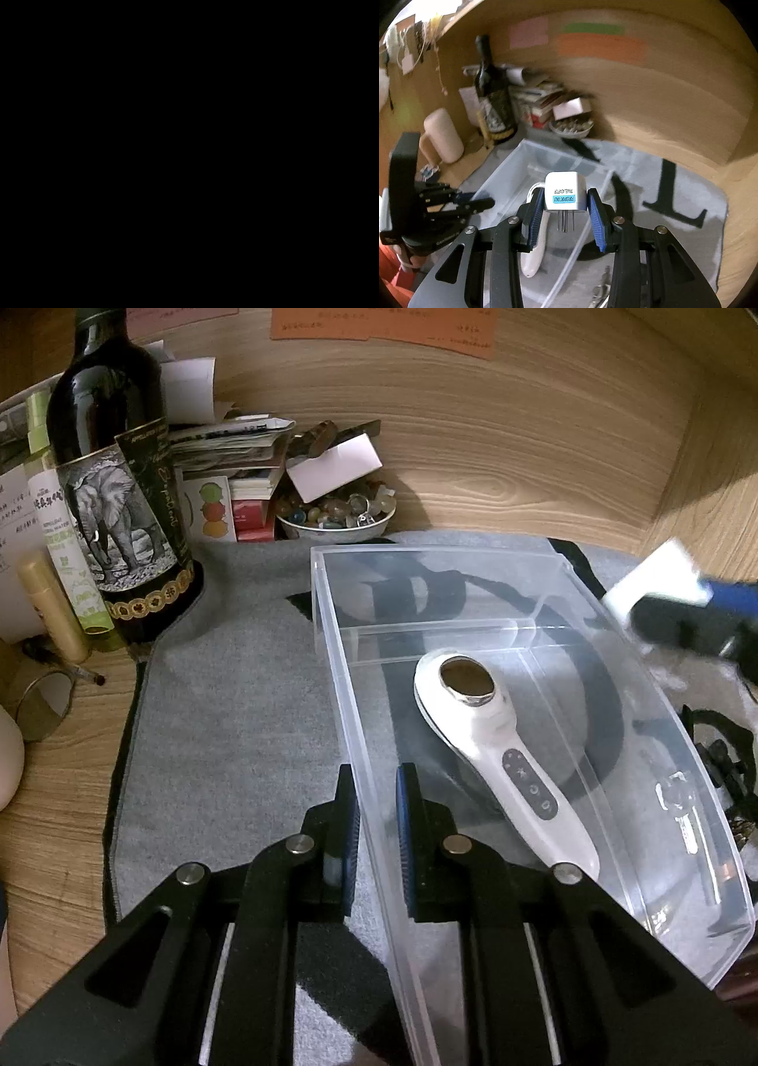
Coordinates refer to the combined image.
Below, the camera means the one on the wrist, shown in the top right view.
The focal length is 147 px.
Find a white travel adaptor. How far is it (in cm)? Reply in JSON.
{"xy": [565, 189], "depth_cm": 10.5}
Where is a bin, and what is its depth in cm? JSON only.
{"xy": [511, 175], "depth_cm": 24.4}
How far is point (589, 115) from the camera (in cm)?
37.3
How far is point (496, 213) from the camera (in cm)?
22.9
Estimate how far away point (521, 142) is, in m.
0.250
